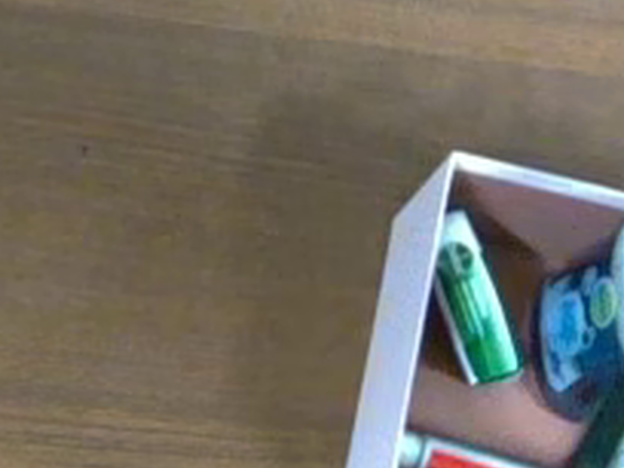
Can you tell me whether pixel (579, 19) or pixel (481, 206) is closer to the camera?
pixel (481, 206)
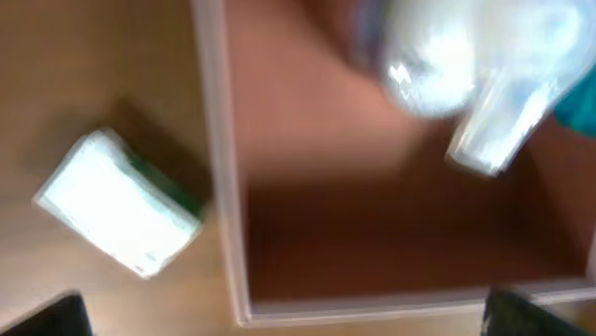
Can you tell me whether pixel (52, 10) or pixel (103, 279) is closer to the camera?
pixel (52, 10)
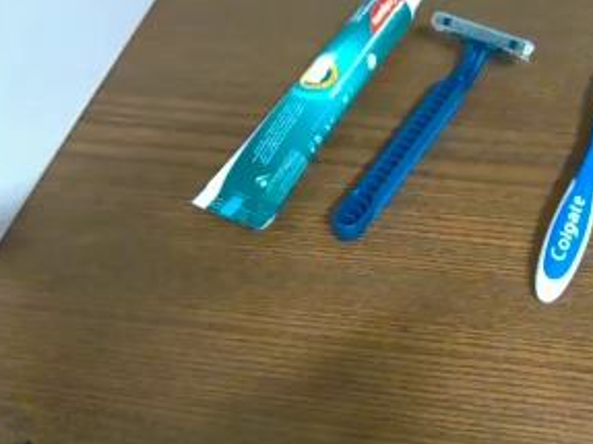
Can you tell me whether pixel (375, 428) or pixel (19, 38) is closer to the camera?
pixel (375, 428)
